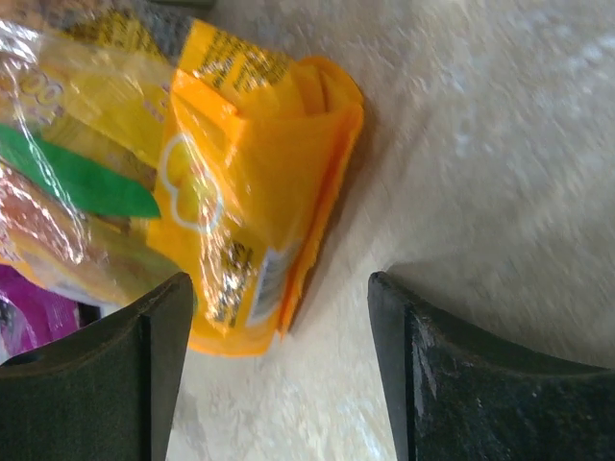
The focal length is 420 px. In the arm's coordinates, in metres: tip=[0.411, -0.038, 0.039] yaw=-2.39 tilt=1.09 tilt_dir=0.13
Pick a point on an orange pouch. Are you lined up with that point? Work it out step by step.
Orange pouch: pixel (159, 163)
Going straight down, the gripper lands at: (280, 279)
Error right in the image ~ -0.016 m
Error up in the image ~ 0.043 m
Image right, in the arm's axes = (cos(yaw), sin(yaw)) = (cos(-2.39), sin(-2.39)) = (-0.731, -0.683)
Image up, in the arm's axes = (-sin(yaw), cos(yaw)) = (0.683, -0.731)
Move = error right * image right + error up * image up = -0.016 * (-0.731, -0.683) + 0.043 * (0.683, -0.731) = (0.041, -0.021) m
New position = tip + move = (0.411, -0.038) + (0.041, -0.021) = (0.452, -0.059) m
Distance to move = sqrt(0.041**2 + (-0.021)**2) = 0.046 m
Lined up (within 0.02 m)? 0.046 >= 0.02, so no
